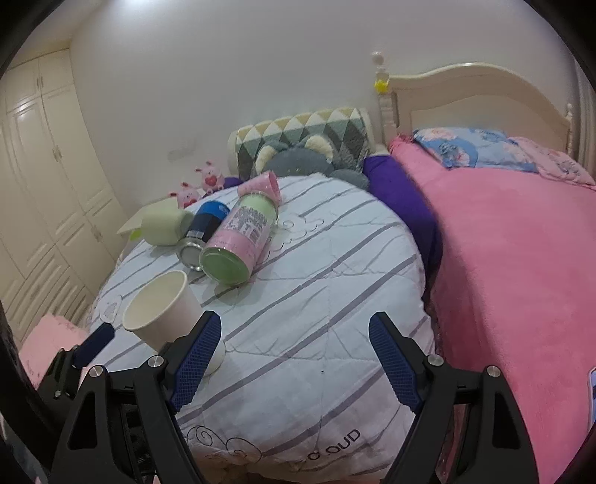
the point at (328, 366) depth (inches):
6.8
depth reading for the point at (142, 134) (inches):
47.9
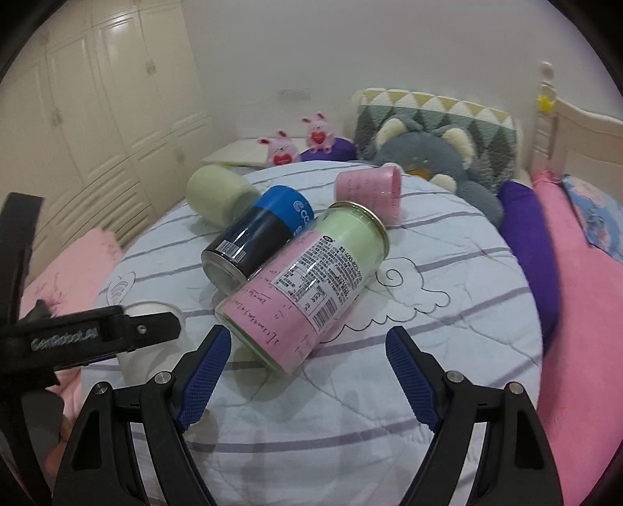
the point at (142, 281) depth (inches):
10.2
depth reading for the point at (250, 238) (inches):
7.6
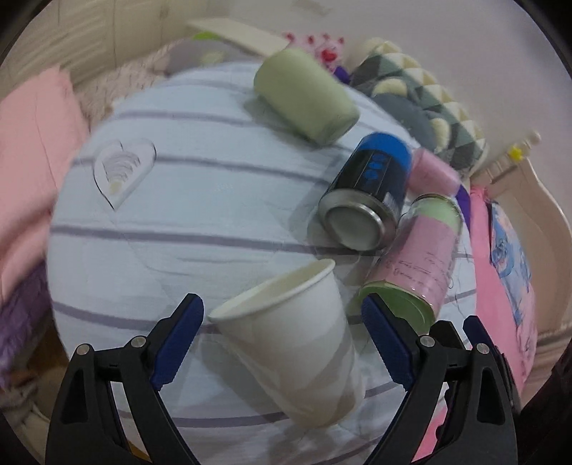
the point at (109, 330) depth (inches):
3.9
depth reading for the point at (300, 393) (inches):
3.6
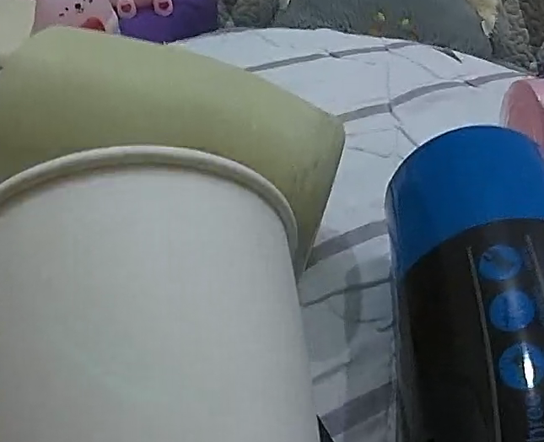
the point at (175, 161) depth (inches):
3.3
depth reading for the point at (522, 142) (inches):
6.0
